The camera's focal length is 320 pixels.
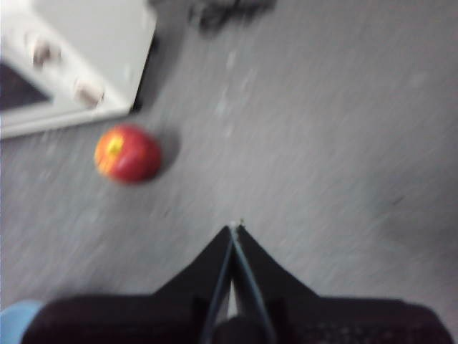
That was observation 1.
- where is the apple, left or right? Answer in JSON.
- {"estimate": "left"}
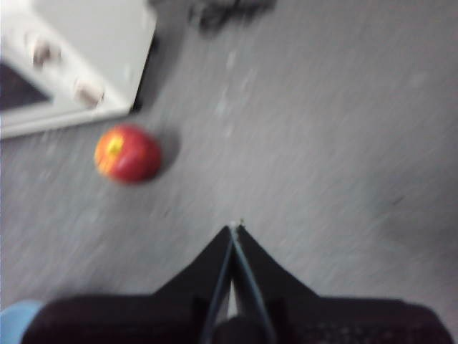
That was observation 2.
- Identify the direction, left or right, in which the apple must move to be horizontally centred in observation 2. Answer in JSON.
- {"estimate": "right"}
